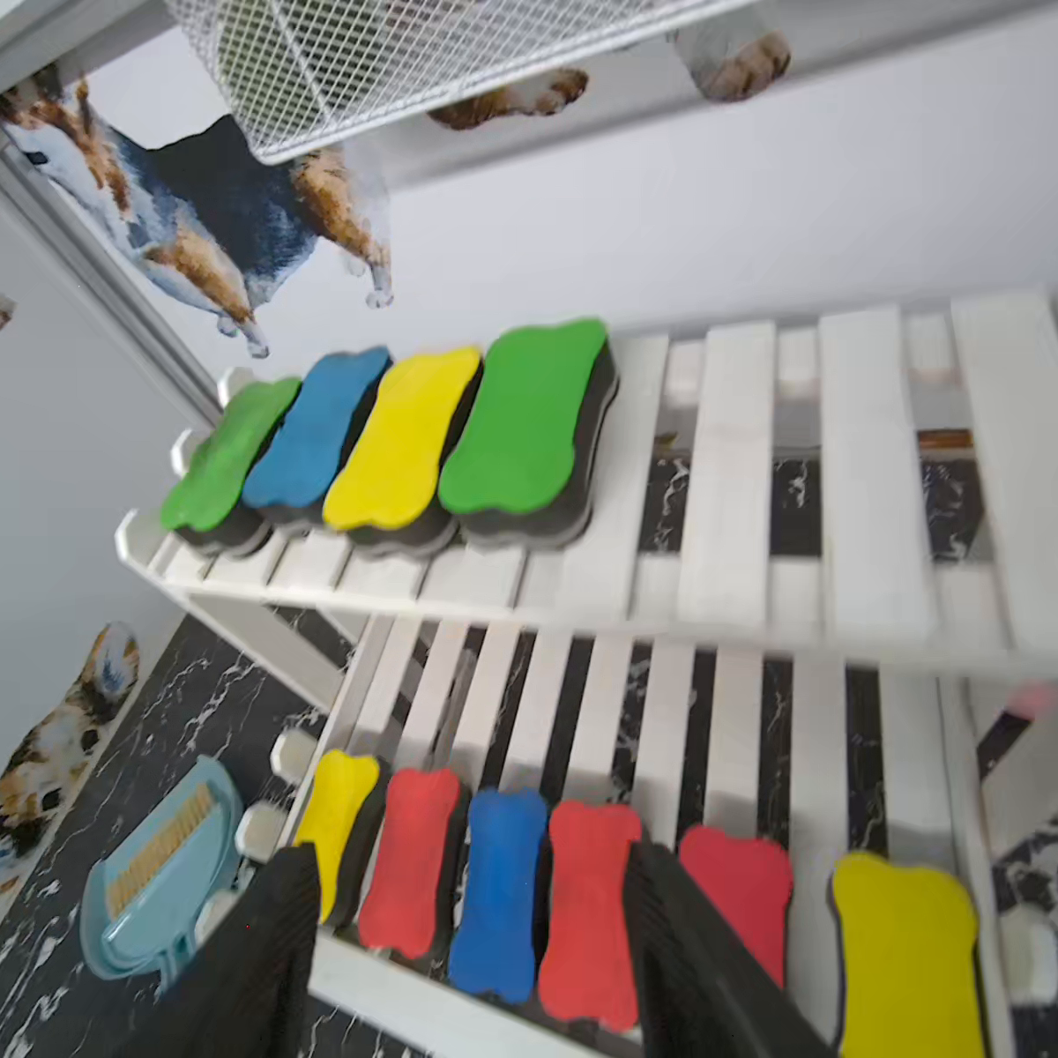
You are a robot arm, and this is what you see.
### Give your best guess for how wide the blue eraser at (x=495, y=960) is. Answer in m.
0.029

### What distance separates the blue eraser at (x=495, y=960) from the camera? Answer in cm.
22.6

